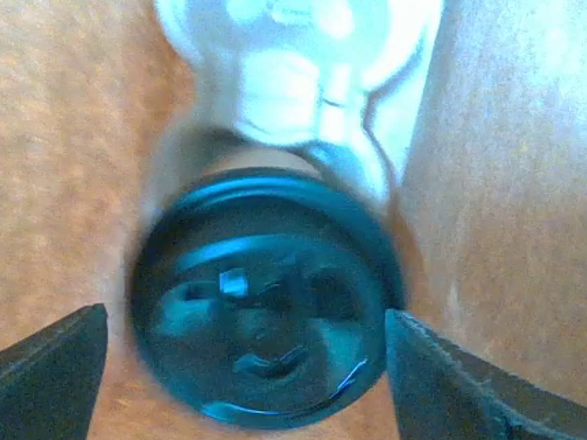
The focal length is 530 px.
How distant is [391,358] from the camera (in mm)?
139

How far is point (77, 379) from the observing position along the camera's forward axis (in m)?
0.12

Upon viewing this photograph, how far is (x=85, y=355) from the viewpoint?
0.13m

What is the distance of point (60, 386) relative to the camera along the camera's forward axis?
11.1 centimetres

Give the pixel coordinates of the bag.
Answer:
(285, 18)

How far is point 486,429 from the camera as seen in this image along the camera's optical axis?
81 millimetres

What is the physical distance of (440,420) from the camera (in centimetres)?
10.1

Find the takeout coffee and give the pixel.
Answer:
(261, 299)

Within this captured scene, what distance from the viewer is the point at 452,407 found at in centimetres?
9.5

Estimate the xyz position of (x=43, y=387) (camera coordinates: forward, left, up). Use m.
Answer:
(0.102, 0.050, -0.033)

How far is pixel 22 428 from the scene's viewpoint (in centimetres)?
9.4
